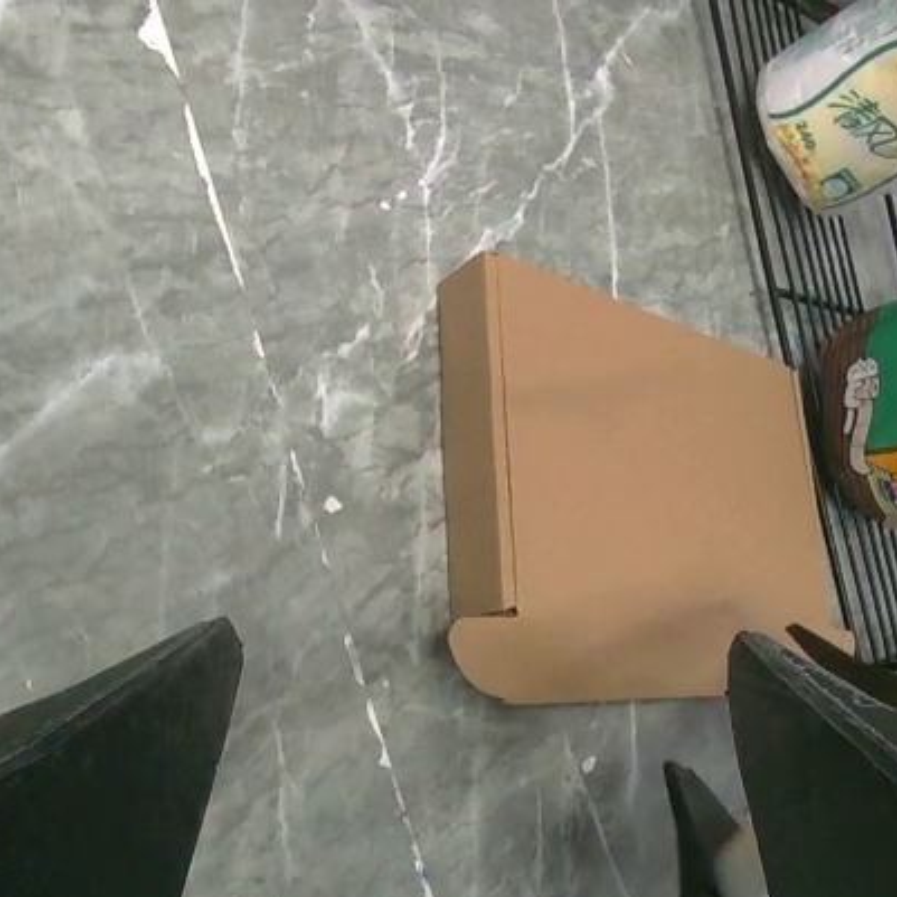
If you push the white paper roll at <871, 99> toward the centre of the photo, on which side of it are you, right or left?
right
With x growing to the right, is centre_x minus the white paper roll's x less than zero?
yes
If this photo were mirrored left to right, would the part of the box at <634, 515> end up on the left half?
yes
